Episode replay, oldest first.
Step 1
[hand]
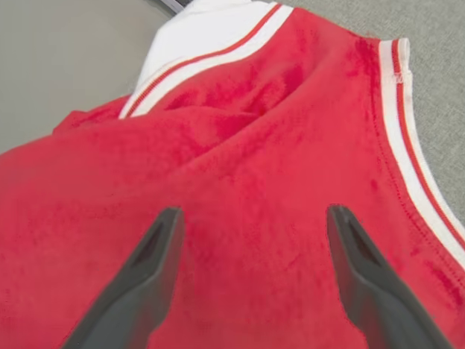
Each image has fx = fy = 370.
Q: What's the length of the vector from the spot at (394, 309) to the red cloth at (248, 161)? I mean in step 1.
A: 10.4 centimeters
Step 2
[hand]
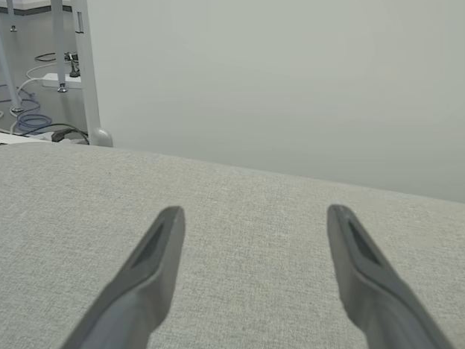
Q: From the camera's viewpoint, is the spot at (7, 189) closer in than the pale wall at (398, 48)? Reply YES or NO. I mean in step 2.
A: YES
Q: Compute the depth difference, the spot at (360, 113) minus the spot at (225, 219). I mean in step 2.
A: 27.0 centimeters
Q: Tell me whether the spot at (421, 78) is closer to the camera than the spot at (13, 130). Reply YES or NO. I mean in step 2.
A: YES
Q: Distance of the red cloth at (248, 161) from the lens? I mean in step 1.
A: 16.5 centimeters
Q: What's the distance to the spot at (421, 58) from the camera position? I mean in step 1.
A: 23.3 centimeters
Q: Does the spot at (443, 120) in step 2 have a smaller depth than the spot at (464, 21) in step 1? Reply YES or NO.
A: NO
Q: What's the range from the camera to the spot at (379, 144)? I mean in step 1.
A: 18.7 centimeters
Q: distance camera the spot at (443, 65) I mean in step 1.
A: 23.1 centimeters
